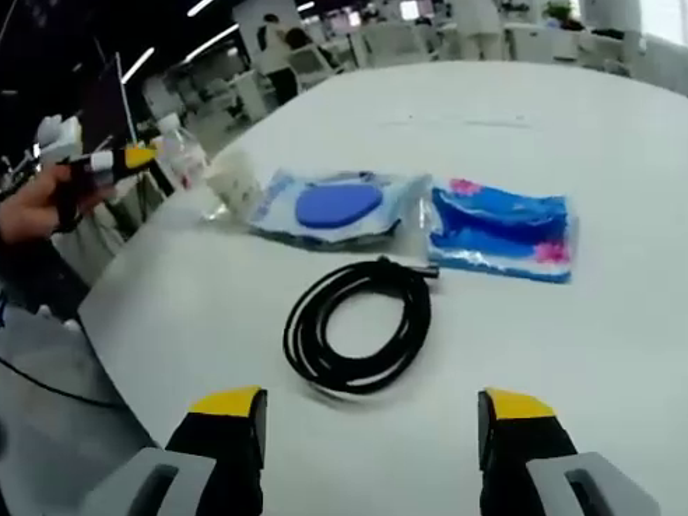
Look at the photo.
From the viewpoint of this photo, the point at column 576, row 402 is 12.8cm away.
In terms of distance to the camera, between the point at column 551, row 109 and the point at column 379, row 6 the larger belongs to the point at column 379, row 6.
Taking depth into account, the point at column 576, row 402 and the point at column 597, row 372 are 2.8cm apart.
